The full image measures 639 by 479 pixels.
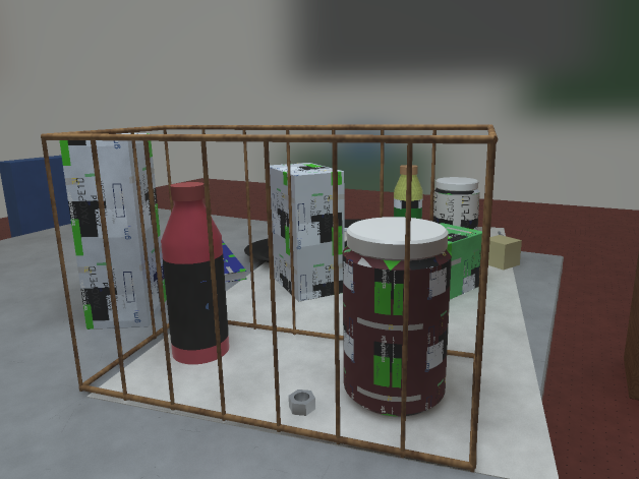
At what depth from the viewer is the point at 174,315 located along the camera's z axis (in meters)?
0.452

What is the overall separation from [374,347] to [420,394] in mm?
52

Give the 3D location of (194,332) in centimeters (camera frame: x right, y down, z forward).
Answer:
(-11.6, 8.6, 45.1)

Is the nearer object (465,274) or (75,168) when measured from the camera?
(75,168)

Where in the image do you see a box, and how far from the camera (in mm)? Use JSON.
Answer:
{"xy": [118, 230], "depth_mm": 510}

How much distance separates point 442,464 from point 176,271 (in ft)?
0.881

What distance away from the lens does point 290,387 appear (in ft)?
1.375

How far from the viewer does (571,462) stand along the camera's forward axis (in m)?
1.336

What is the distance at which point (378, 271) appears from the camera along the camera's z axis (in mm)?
344

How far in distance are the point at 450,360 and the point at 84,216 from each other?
0.398 meters

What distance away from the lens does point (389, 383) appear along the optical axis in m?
0.365

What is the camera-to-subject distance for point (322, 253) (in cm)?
59.4

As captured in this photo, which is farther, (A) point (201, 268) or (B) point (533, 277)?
(B) point (533, 277)

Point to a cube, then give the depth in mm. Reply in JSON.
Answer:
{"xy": [504, 252], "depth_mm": 686}

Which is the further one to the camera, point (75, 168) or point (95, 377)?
point (75, 168)

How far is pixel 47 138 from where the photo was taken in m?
0.361

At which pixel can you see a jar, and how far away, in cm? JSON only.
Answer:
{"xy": [457, 201], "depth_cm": 84.1}

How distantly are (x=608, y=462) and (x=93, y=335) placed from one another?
141.7 cm

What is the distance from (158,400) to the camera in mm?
398

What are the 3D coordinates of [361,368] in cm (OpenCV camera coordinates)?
(3.3, 10.0, 37.4)
